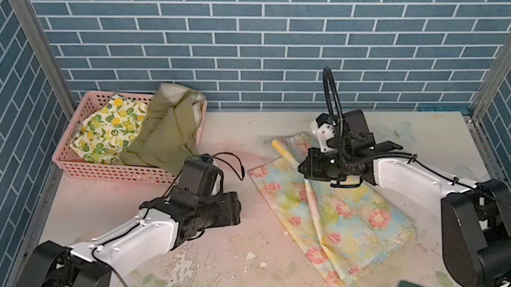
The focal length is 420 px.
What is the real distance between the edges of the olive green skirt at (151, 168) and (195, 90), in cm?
24.3
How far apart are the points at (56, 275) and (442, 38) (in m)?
1.027
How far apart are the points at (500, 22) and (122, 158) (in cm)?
99.1
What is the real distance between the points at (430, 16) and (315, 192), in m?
0.519
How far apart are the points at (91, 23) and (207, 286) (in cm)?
69.6
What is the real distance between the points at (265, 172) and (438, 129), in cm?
53.1
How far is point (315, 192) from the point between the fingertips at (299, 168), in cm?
7.0
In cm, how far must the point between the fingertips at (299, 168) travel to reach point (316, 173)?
10.6
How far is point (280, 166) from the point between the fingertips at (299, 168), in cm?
11.4
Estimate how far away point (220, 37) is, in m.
1.085
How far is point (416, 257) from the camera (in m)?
0.954
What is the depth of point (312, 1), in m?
1.008
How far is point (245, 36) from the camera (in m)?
1.085
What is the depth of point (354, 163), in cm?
75.5
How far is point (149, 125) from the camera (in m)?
1.130
